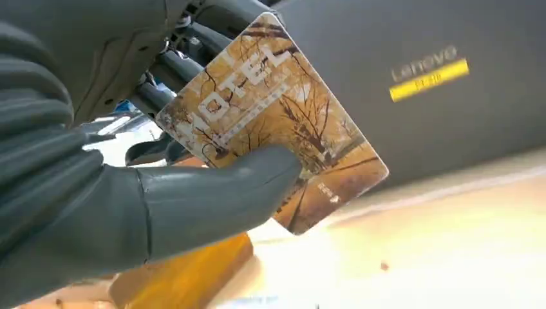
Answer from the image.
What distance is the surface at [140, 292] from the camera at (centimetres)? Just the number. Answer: 21.1
